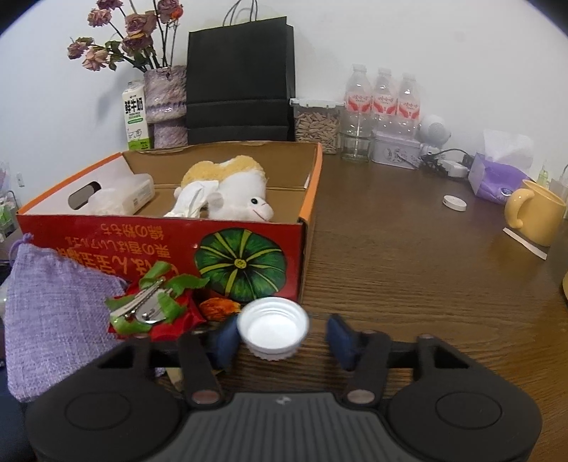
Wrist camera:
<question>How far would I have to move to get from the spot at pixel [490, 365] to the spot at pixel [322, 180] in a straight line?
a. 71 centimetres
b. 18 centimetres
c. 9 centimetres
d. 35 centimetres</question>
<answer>d.</answer>
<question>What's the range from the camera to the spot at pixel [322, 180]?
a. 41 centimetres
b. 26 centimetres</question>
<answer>a.</answer>
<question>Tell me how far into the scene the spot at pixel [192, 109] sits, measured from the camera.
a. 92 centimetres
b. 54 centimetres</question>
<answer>b.</answer>
